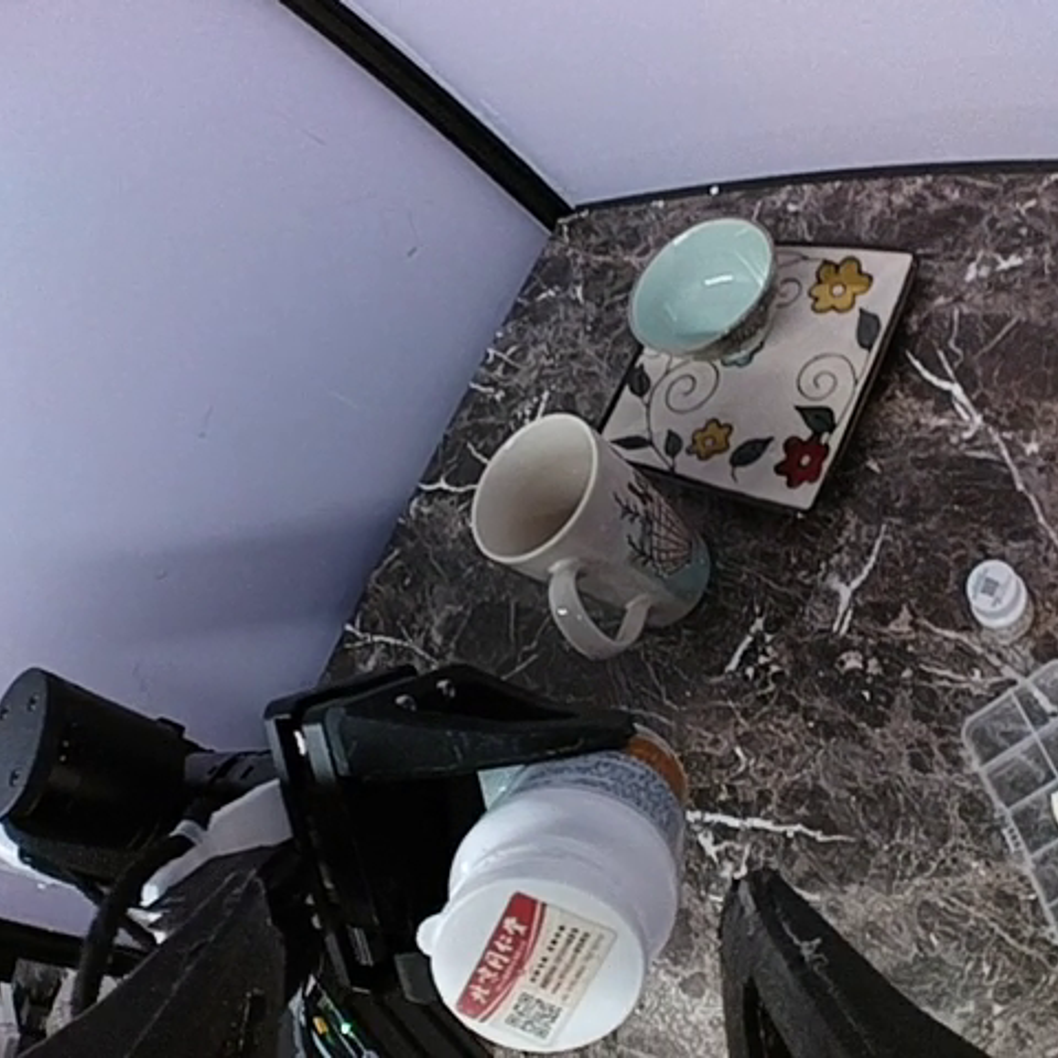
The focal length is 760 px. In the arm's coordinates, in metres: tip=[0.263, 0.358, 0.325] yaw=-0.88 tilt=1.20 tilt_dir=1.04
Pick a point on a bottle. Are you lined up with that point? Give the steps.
Bottle: pixel (556, 920)
Where the gripper would land, going straight down: (648, 926)
Error right in the image ~ -0.013 m
Error up in the image ~ 0.002 m
Image right, in the arm's axes = (cos(yaw), sin(yaw)) = (cos(-0.88), sin(-0.88)) = (0.637, -0.771)
Image up, in the arm's axes = (-sin(yaw), cos(yaw)) = (0.771, 0.637)
Move = error right * image right + error up * image up = -0.013 * (0.637, -0.771) + 0.002 * (0.771, 0.637) = (-0.007, 0.011) m
Target = tip + move = (0.263, 0.358) + (-0.007, 0.011) = (0.256, 0.369) m
Distance to move = sqrt((-0.007)**2 + 0.011**2) = 0.013 m
Lined up (within 0.02 m)? 0.013 < 0.02, so yes
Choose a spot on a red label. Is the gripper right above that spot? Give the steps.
Red label: pixel (503, 959)
Where the gripper would land, going straight down: (648, 926)
Error right in the image ~ -0.025 m
Error up in the image ~ -0.005 m
Image right, in the arm's axes = (cos(yaw), sin(yaw)) = (cos(-0.88), sin(-0.88)) = (0.637, -0.771)
Image up, in the arm's axes = (-sin(yaw), cos(yaw)) = (0.771, 0.637)
Move = error right * image right + error up * image up = -0.025 * (0.637, -0.771) + (-0.005) * (0.771, 0.637) = (-0.020, 0.016) m
Target = tip + move = (0.263, 0.358) + (-0.020, 0.016) = (0.243, 0.374) m
Distance to move = sqrt((-0.020)**2 + 0.016**2) = 0.026 m
Lined up (within 0.02 m)? 0.026 >= 0.02, so no
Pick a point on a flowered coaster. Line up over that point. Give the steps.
Flowered coaster: pixel (752, 424)
Where the gripper would land, going straight down: (648, 926)
Error right in the image ~ -0.041 m, ignoring height (the point only appears right of the landing spot because of the viewpoint)
Error up in the image ~ 0.331 m
Image right, in the arm's axes = (cos(yaw), sin(yaw)) = (cos(-0.88), sin(-0.88)) = (0.637, -0.771)
Image up, in the arm's axes = (-sin(yaw), cos(yaw)) = (0.771, 0.637)
Move = error right * image right + error up * image up = -0.041 * (0.637, -0.771) + 0.331 * (0.771, 0.637) = (0.229, 0.242) m
Target = tip + move = (0.263, 0.358) + (0.229, 0.242) = (0.492, 0.600) m
Distance to move = sqrt(0.229**2 + 0.242**2) = 0.333 m
Lined up before moving (within 0.02 m)? 0.333 >= 0.02, so no
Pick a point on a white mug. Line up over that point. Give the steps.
White mug: pixel (596, 527)
Where the gripper would land, going straight down: (648, 926)
Error right in the image ~ -0.106 m
Error up in the image ~ 0.217 m
Image right, in the arm's axes = (cos(yaw), sin(yaw)) = (cos(-0.88), sin(-0.88)) = (0.637, -0.771)
Image up, in the arm's axes = (-sin(yaw), cos(yaw)) = (0.771, 0.637)
Move = error right * image right + error up * image up = -0.106 * (0.637, -0.771) + 0.217 * (0.771, 0.637) = (0.100, 0.220) m
Target = tip + move = (0.263, 0.358) + (0.100, 0.220) = (0.363, 0.578) m
Distance to move = sqrt(0.100**2 + 0.220**2) = 0.242 m
Lined up before moving (within 0.02 m)? 0.242 >= 0.02, so no
